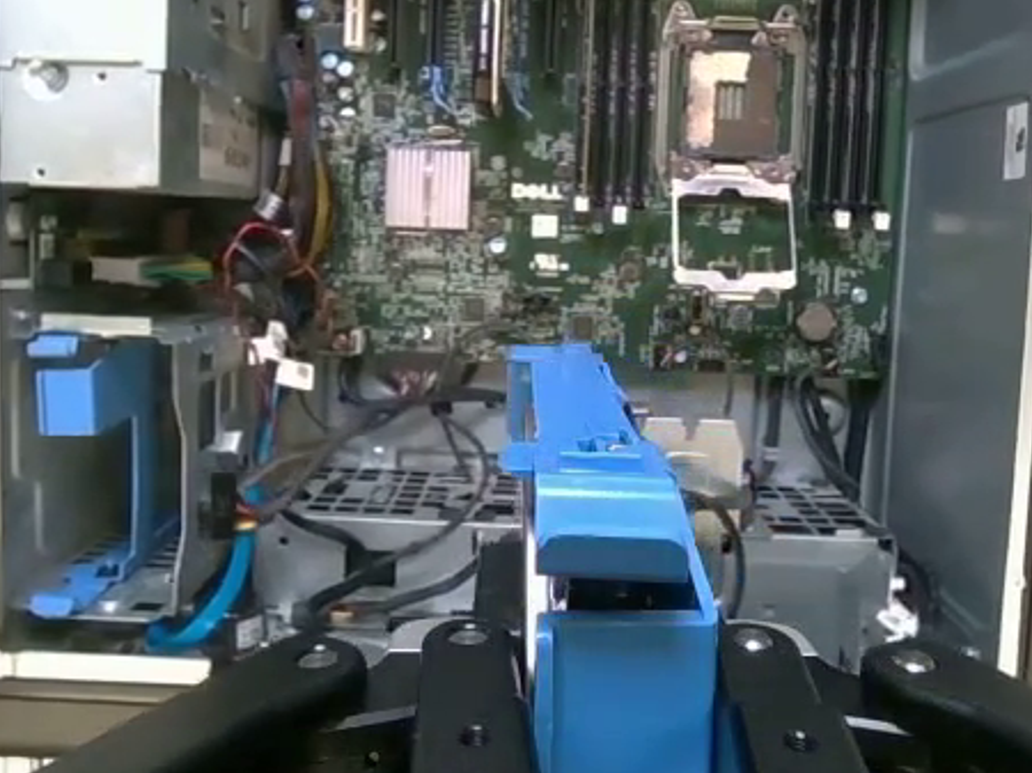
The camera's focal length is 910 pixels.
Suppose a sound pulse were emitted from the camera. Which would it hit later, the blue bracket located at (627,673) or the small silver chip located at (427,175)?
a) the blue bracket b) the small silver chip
b
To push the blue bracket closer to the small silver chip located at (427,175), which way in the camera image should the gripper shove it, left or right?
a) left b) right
a
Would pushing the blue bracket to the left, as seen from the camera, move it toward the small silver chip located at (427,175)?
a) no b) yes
b
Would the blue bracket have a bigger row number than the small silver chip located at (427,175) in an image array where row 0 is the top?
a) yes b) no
a
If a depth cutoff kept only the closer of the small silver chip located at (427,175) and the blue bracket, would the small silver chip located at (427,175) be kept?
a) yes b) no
b
